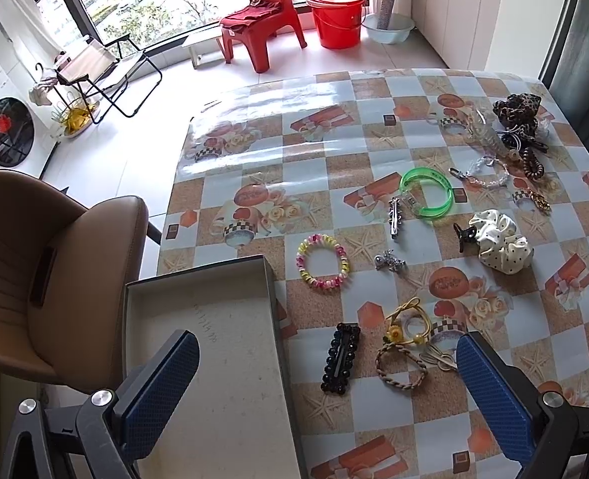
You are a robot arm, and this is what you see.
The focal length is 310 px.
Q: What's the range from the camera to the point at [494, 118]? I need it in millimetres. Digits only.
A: 440
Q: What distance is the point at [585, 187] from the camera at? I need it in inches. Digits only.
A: 13.7
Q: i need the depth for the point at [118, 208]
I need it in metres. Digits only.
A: 0.685
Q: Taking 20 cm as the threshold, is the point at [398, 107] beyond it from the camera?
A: Yes
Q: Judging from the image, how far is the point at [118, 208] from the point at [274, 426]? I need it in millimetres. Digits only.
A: 640
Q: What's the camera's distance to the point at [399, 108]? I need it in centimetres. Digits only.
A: 48.1
